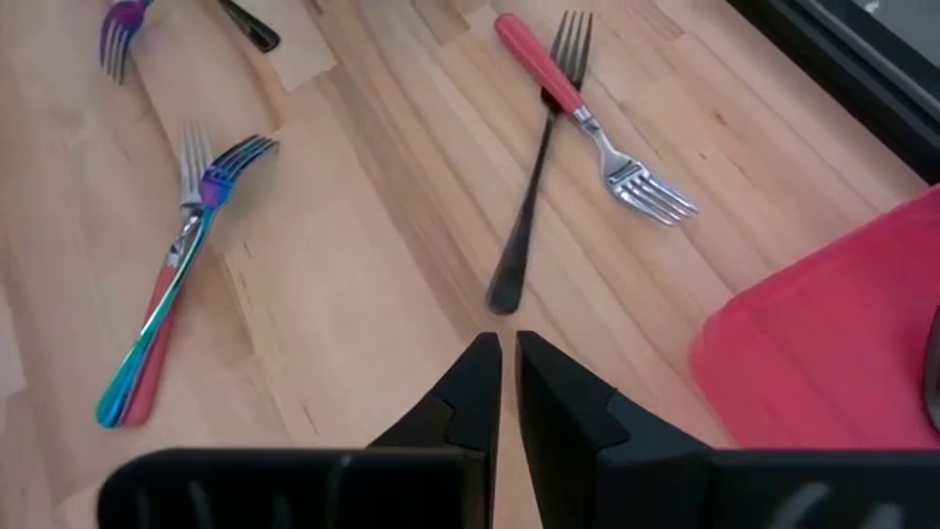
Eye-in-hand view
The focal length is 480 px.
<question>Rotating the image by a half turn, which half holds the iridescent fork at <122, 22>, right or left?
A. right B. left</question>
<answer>A.</answer>
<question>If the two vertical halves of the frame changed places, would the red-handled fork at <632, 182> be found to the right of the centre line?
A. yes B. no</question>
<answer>B.</answer>
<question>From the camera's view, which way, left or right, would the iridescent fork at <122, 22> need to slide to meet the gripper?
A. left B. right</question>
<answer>B.</answer>
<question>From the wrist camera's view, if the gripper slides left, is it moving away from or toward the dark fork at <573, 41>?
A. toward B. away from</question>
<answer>B.</answer>
